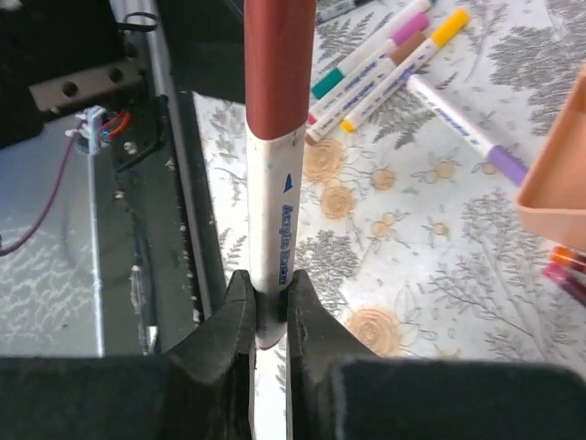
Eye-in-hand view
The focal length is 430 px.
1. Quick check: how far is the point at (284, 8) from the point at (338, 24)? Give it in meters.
Straight line: 0.358 m.
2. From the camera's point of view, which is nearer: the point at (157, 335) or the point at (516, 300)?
the point at (516, 300)
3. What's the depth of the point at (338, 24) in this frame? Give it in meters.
0.394 m or so.
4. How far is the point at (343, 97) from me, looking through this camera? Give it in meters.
0.357 m.
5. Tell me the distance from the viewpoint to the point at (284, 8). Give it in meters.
Looks like 0.069 m.
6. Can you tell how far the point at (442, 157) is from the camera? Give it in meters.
About 0.312 m.
